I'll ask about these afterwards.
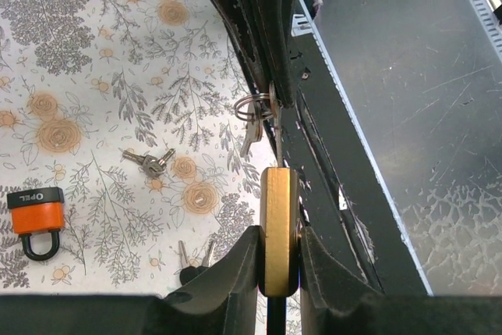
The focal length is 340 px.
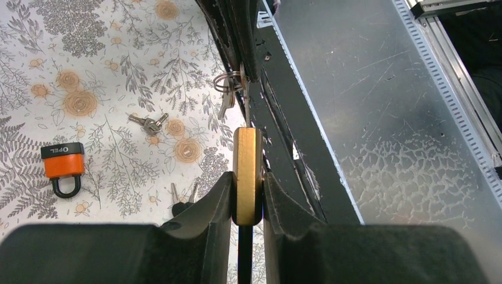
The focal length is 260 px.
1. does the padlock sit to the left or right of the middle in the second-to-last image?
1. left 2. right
1. left
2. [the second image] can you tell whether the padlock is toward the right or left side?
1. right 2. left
2. left
